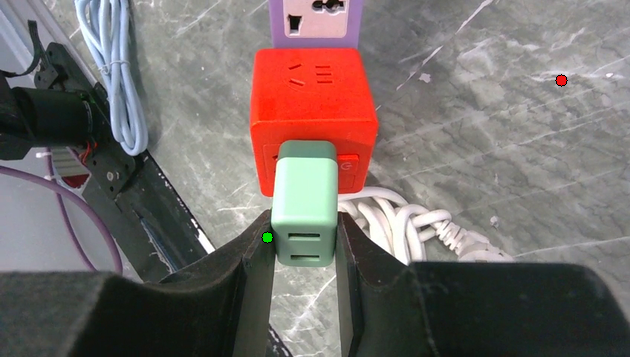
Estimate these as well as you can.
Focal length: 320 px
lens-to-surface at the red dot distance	7.9 in
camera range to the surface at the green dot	4.6 in
